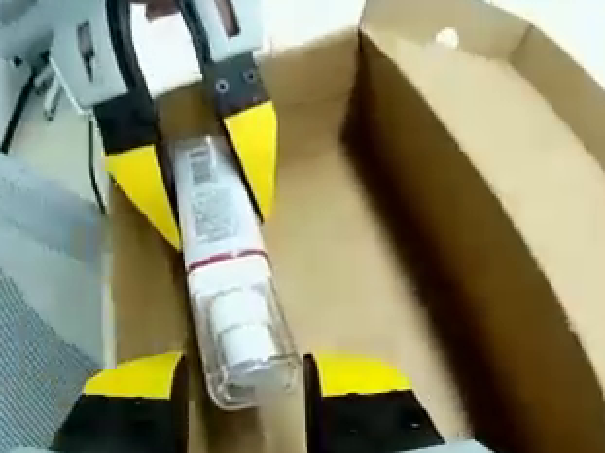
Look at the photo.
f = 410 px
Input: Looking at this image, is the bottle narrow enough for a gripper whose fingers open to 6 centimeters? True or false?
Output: True.
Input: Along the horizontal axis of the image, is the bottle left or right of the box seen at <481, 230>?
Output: Left.
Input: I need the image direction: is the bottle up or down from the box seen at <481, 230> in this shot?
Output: Down.
